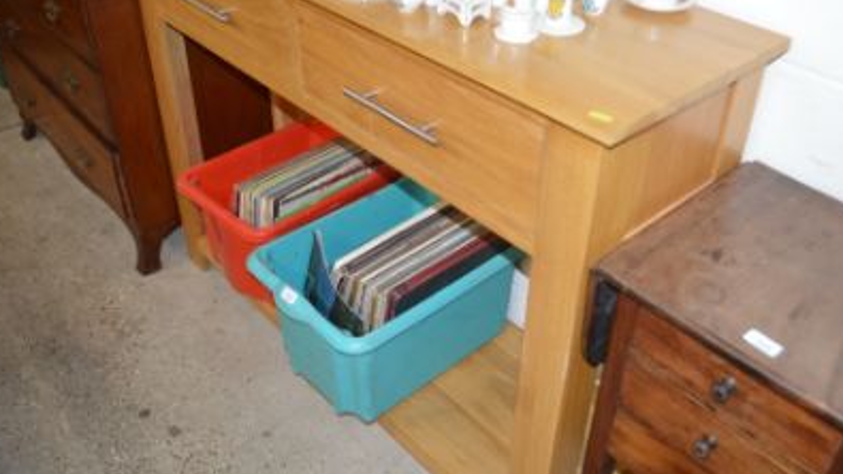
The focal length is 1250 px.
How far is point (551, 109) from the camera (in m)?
1.69
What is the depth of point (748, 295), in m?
1.72
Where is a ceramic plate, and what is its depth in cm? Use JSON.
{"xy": [645, 5], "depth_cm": 193.4}
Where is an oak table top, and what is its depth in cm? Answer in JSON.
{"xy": [538, 71], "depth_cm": 176.0}
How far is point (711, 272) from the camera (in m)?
1.75
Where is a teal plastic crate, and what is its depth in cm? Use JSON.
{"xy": [402, 336], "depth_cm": 226.7}
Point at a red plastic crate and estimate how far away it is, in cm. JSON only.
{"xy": [244, 167], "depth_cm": 270.4}
